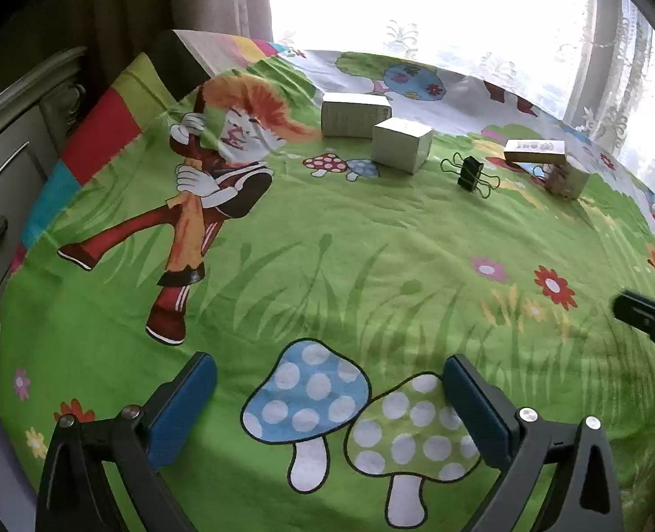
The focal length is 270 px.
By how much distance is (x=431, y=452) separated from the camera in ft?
0.284

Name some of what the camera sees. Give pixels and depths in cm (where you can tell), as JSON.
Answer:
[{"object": "small box", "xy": [565, 178]}, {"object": "green cartoon cloth", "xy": [334, 258], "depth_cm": 15.3}, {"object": "black binder clip", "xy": [469, 173], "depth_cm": 19.4}]

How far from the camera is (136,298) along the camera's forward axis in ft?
0.422

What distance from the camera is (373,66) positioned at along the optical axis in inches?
13.98

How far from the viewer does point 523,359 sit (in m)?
0.110

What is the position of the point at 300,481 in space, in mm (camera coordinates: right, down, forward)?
(-11, 83, 80)

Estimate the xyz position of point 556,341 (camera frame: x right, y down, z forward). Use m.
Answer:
(0.136, 0.043, 0.114)

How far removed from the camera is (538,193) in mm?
217

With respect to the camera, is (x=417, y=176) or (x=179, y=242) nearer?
(x=179, y=242)

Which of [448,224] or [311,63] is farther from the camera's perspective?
[311,63]

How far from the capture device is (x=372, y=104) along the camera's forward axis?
0.230m

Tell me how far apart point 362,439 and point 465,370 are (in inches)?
1.95

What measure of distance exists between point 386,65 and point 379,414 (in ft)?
1.556

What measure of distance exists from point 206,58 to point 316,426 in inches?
12.37

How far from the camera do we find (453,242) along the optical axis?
0.163 meters

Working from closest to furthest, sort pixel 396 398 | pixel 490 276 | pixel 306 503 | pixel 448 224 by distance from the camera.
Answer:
pixel 306 503, pixel 396 398, pixel 490 276, pixel 448 224

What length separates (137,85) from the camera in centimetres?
14.8
